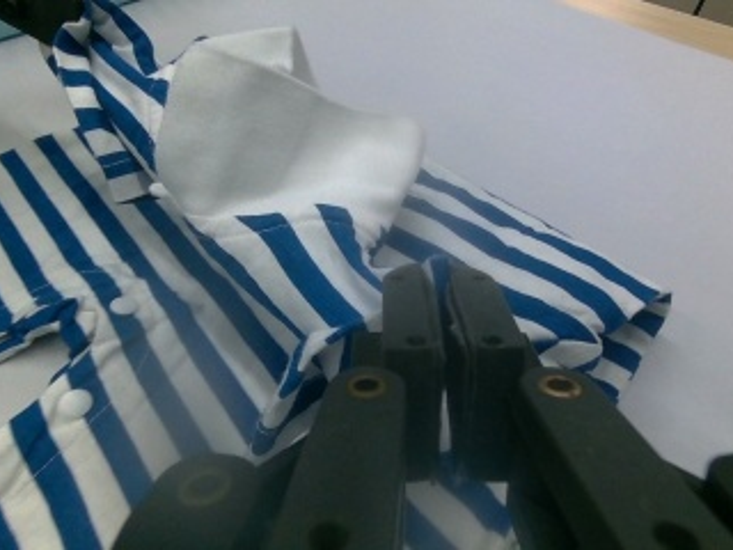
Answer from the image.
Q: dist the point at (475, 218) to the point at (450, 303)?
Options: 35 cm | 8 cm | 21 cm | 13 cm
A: 13 cm
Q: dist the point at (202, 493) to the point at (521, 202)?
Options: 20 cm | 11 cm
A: 20 cm
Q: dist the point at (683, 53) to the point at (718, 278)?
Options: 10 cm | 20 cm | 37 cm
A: 20 cm
